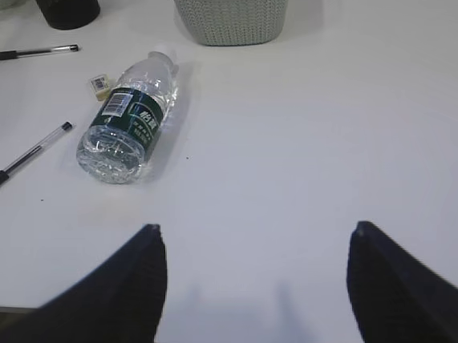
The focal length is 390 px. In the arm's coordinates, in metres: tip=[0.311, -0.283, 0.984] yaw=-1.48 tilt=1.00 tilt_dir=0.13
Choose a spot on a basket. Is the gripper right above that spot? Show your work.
Basket: pixel (229, 10)
Spot straight below the gripper: (268, 338)
Gap right in the picture ≈ -0.034 m
Gap up in the picture ≈ 0.359 m
Picture right, in the arm's axes = (cos(yaw), sin(yaw)) = (cos(-1.48), sin(-1.48)) = (0.091, -0.996)
Picture up, in the arm's axes = (-sin(yaw), cos(yaw)) = (0.996, 0.091)
Move = gap right · picture right + gap up · picture up = -0.034 · (0.091, -0.996) + 0.359 · (0.996, 0.091) = (0.354, 0.067) m
New position = tip + move = (0.311, -0.283) + (0.354, 0.067) = (0.665, -0.216) m
Length of the move = √(0.354² + 0.067²) = 0.360 m
Lined up (within 0.02 m)? 0.360 ≥ 0.02, so no
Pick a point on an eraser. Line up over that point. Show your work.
Eraser: pixel (100, 83)
Spot straight below the gripper: (268, 338)
Gap right in the picture ≈ -0.194 m
Gap up in the picture ≈ 0.293 m
Picture right, in the arm's axes = (cos(yaw), sin(yaw)) = (cos(-1.48), sin(-1.48)) = (0.091, -0.996)
Picture up, in the arm's axes = (-sin(yaw), cos(yaw)) = (0.996, 0.091)
Move = gap right · picture right + gap up · picture up = -0.194 · (0.091, -0.996) + 0.293 · (0.996, 0.091) = (0.274, 0.220) m
New position = tip + move = (0.311, -0.283) + (0.274, 0.220) = (0.585, -0.063) m
Length of the move = √(0.274² + 0.220²) = 0.351 m
Lined up to begin with (within 0.02 m)? 0.351 ≥ 0.02, so no
